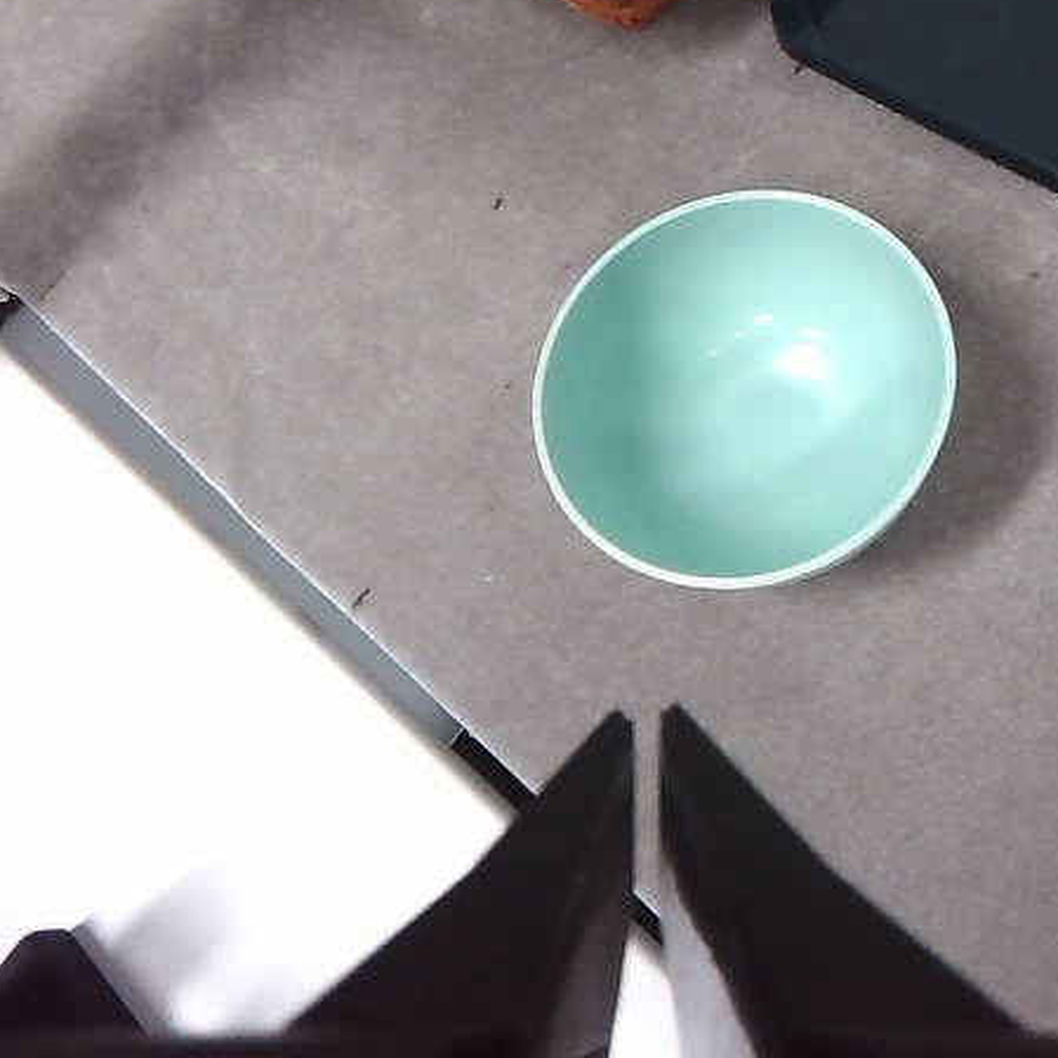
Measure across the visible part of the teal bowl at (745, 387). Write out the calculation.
Actual span ≈ 12.2 cm
Edges: (536, 389), (953, 389)
Span in the image = 953 - 536 = 417 px
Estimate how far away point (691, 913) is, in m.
0.094
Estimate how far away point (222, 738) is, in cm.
37.2
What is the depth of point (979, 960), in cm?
28.5
